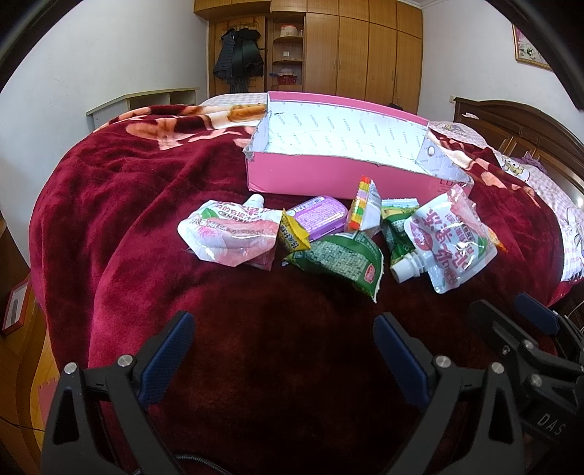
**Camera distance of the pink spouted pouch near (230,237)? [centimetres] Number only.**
14.3

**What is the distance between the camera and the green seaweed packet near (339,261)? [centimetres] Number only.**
14.6

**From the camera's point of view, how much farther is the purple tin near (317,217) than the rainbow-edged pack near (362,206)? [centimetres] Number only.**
3.9

